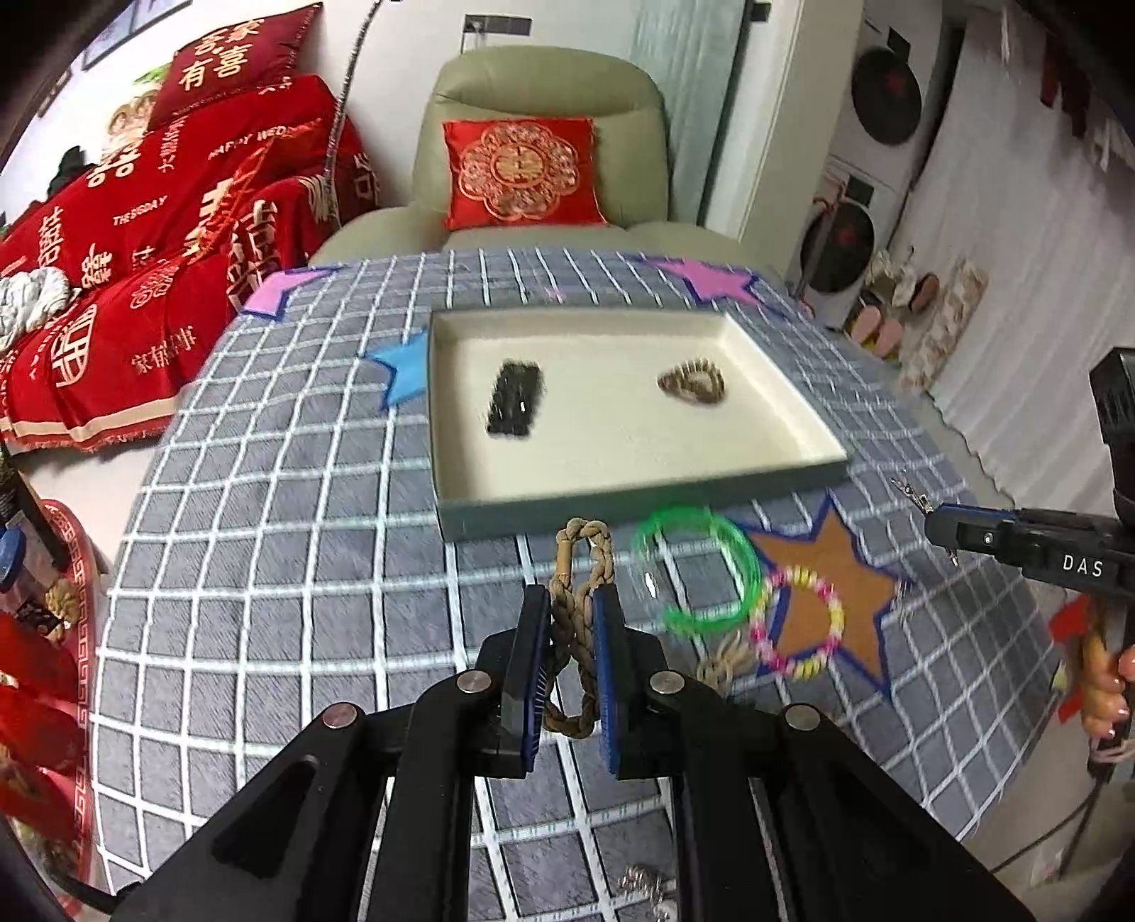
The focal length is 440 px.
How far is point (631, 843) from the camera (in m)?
0.139
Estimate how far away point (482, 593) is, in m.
0.211
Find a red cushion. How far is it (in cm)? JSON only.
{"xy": [518, 171], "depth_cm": 88.9}
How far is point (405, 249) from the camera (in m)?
0.703
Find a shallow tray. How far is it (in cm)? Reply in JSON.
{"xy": [612, 450], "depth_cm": 28.8}
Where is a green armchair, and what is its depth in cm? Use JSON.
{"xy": [624, 154], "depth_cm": 101.4}
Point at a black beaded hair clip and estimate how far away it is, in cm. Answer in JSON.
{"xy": [518, 389], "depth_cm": 30.6}
